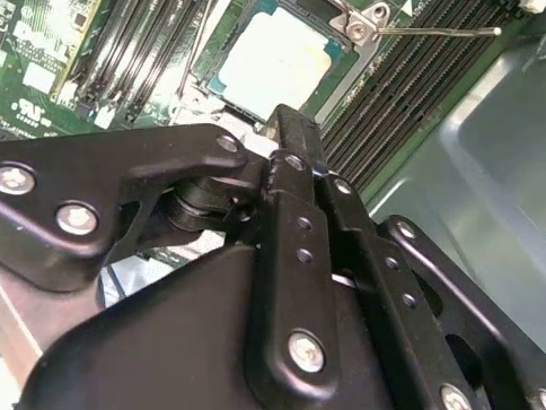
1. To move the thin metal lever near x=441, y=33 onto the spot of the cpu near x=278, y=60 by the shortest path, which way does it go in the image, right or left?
Left.
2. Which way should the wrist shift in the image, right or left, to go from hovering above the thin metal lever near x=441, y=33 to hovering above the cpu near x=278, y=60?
Left.
